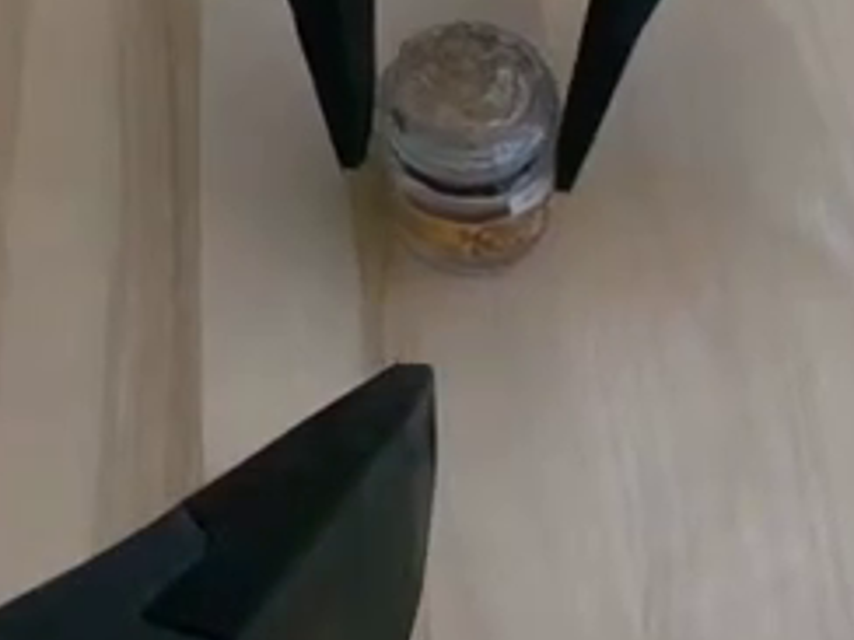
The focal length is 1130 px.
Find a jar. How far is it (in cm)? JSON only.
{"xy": [470, 89], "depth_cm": 23.7}
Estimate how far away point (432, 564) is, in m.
0.248
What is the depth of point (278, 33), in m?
0.308
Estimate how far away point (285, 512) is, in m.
0.072
